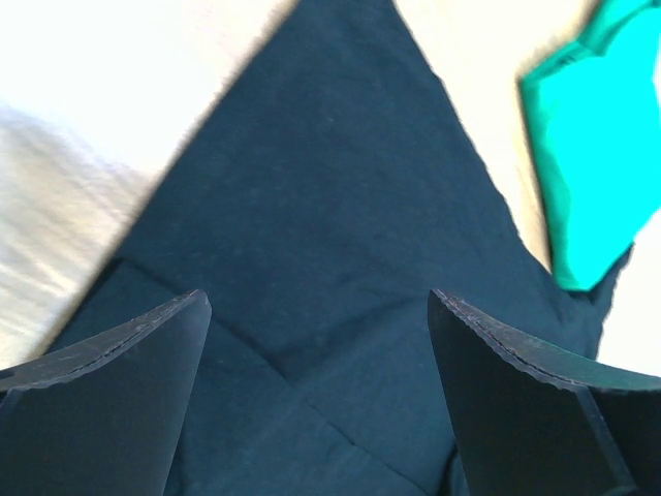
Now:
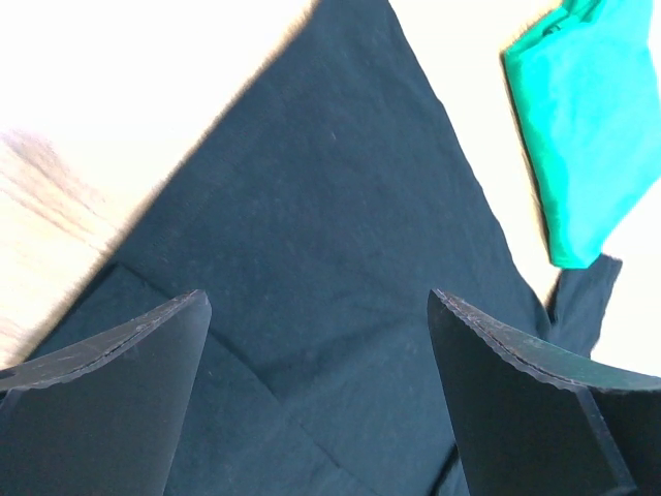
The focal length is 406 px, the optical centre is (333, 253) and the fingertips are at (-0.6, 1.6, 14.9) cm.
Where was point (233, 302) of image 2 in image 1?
[239, 291]
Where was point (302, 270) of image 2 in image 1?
[305, 256]
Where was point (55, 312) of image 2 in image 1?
[67, 307]
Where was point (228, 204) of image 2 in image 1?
[228, 194]
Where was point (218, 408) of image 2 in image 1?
[231, 395]
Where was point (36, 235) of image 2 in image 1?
[47, 228]
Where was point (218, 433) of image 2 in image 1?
[233, 419]
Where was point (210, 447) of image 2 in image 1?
[226, 433]
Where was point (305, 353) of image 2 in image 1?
[314, 337]
